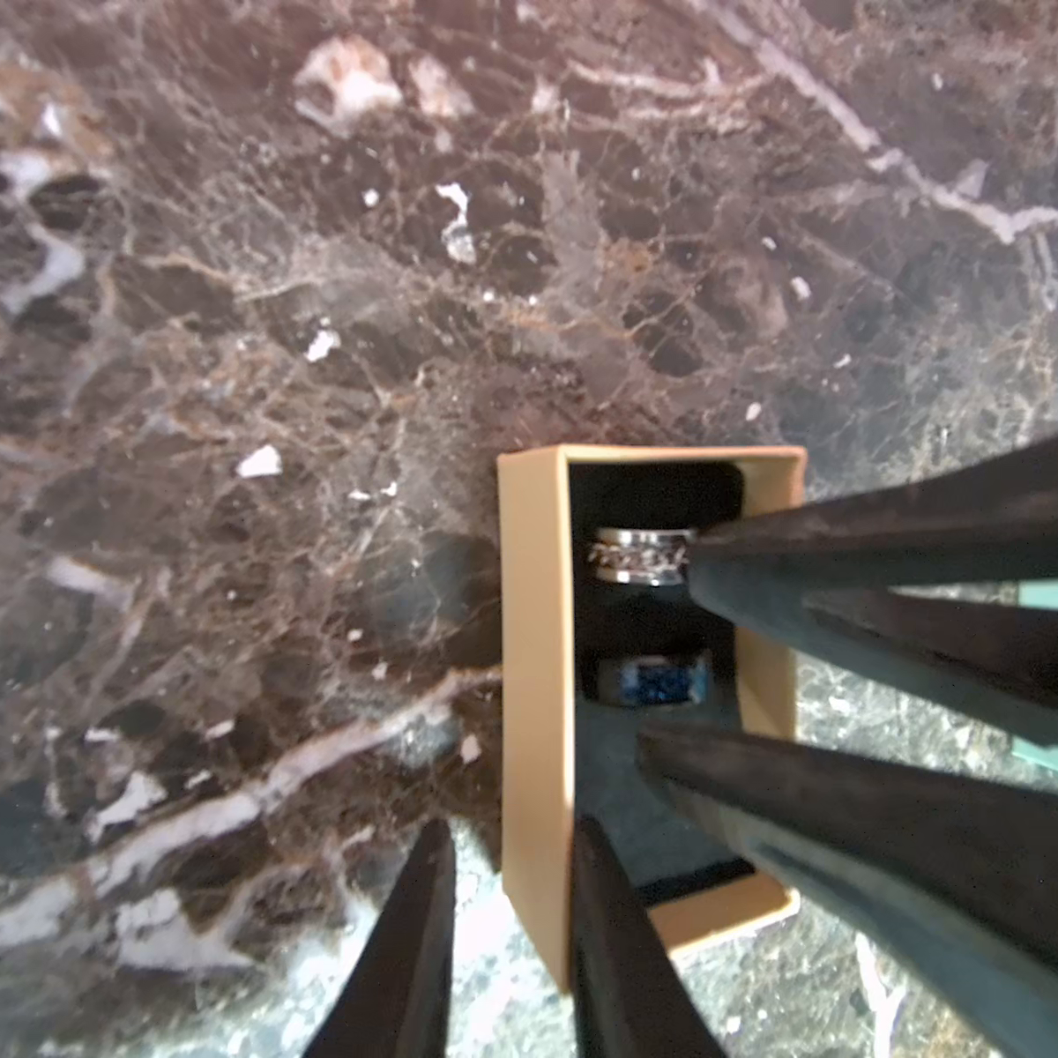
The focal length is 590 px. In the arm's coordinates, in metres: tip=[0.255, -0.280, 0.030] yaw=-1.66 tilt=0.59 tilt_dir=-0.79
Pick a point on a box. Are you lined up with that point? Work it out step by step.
Box: at (535, 523)
Going straight down, the gripper lands at: (472, 803)
Gap right in the image ≈ 0.006 m
Gap up in the image ≈ 0.050 m
Image right, in the arm's axes = (cos(yaw), sin(yaw)) = (cos(-1.66), sin(-1.66)) = (-0.089, -0.996)
Image up, in the arm's axes = (-sin(yaw), cos(yaw)) = (0.996, -0.089)
Move = gap right × image right + gap up × image up = 0.006 × (-0.089, -0.996) + 0.050 × (0.996, -0.089) = (0.049, -0.010) m
New position = tip + move = (0.255, -0.280) + (0.049, -0.010) = (0.304, -0.290) m
Length of the move = √(0.049² + (-0.010)²) = 0.050 m
Lined up (within 0.02 m)? 0.050 ≥ 0.02, so no
